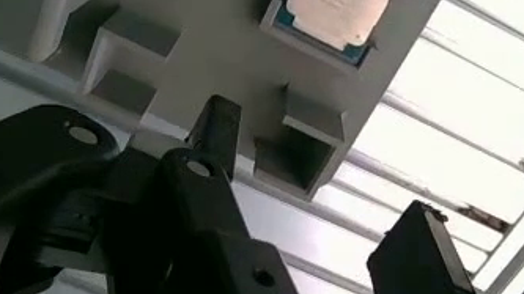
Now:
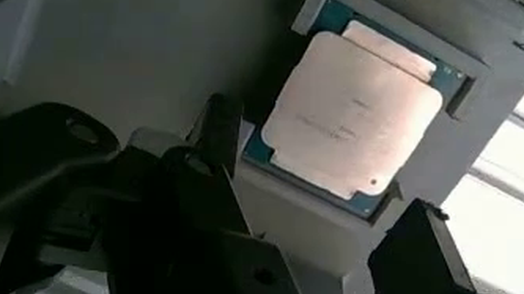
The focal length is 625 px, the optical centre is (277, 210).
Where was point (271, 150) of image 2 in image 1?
[293, 16]
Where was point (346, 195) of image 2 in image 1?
[341, 47]
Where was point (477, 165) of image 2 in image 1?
[425, 33]
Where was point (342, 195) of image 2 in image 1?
[338, 47]
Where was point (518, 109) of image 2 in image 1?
out of view
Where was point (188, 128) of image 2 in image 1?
[238, 8]
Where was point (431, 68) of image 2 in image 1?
out of view
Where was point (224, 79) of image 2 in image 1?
out of view
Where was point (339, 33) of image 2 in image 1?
out of view
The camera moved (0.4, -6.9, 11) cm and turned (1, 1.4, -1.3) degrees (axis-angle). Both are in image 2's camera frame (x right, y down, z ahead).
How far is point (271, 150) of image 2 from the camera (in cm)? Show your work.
Match in image 1: (293, 16)
Lens distortion: small
Without the rotation = (293, 16) rotated by (-1, -1.4, 1.3) degrees = (282, 28)
Shift in y = 28 - 150 = -122 px
Pixels from centre = 28 - 210 = -182 px
Depth = (focal length * move down - pixels from centre * move ahead) / shift = (625 * (-6.9) - (-182) * 11) / (-122) = (-4312.5 - (-2002)) / (-122) = -2310.5 / (-122) = 18.9 cm
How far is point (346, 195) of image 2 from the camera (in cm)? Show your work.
Match in image 1: (341, 47)
Lens distortion: small
Without the rotation = (341, 47) rotated by (-1, -1.4, 1.3) degrees = (329, 60)
Shift in y = 60 - 195 = -135 px
Pixels from centre = 60 - 210 = -150 px
Depth = (focal length * move down - pixels from centre * move ahead) / shift = (625 * (-6.9) - (-150) * 11) / (-135) = (-4312.5 - (-1650)) / (-135) = -2662.5 / (-135) = 19.7 cm
